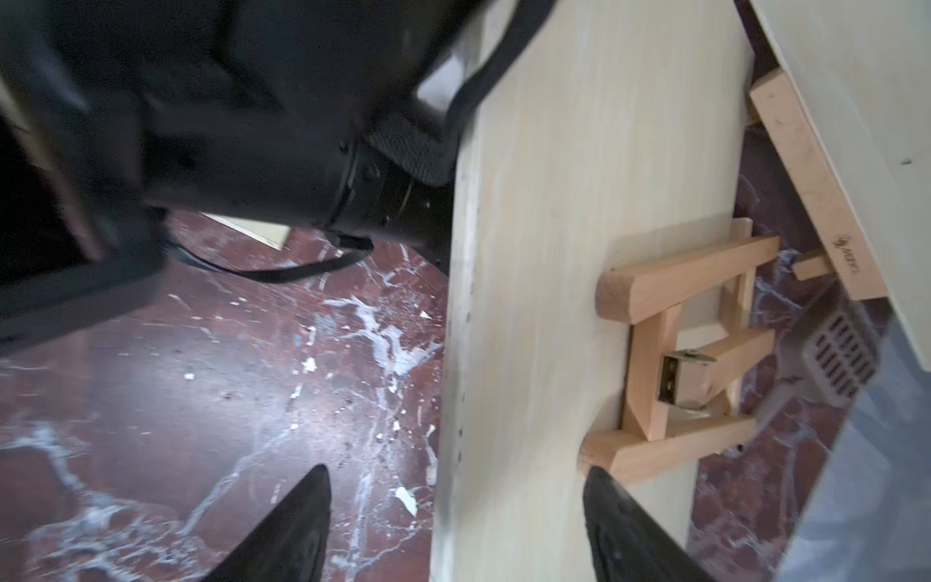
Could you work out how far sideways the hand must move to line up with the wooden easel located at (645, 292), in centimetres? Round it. 8 centimetres right
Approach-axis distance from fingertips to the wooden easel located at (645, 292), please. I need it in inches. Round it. About 2 inches
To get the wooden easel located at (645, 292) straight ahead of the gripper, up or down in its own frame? Up
